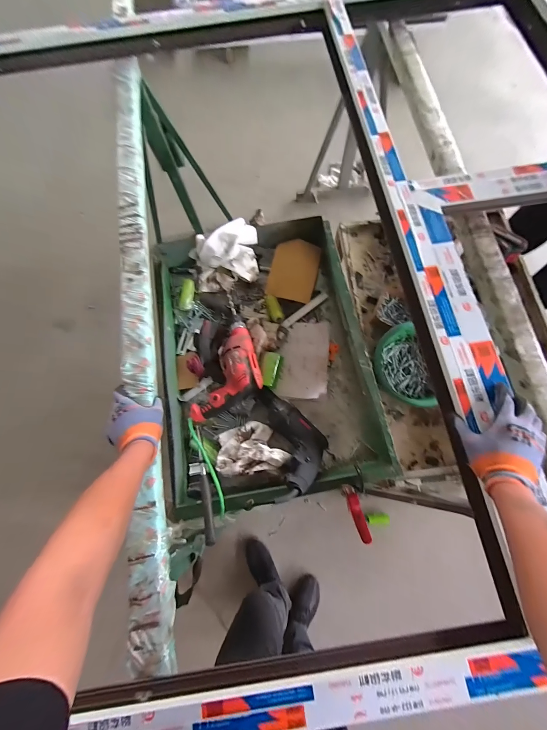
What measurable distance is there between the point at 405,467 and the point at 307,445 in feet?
1.077

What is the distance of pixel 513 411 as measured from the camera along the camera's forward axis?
1.478ft

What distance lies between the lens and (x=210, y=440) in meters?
0.699

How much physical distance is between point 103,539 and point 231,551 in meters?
1.087

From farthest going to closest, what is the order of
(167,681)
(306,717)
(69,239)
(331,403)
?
(69,239) → (331,403) → (167,681) → (306,717)

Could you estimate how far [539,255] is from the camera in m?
1.169

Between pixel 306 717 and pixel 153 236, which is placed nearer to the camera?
pixel 306 717

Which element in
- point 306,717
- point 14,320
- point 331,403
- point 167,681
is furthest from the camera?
point 14,320

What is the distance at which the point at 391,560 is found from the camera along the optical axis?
1.169 m

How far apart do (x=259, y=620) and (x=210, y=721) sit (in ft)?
1.169

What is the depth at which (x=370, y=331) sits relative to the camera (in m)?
0.854

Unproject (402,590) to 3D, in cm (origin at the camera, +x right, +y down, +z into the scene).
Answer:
(50.6, 88.8, 110.0)

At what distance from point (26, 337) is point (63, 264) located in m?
0.451

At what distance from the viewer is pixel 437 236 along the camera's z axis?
0.592 m

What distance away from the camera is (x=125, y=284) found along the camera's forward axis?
64.2 centimetres

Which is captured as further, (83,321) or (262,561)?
(83,321)

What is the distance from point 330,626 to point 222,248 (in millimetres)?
1451

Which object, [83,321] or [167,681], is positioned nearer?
[167,681]

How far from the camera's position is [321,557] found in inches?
47.71

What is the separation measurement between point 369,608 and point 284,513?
18.76 inches

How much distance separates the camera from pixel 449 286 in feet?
1.829

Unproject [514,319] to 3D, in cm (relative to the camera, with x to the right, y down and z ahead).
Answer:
(52.9, -9.9, 61.2)

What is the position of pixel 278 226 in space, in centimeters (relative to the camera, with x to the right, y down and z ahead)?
(1.3, -37.4, 75.3)
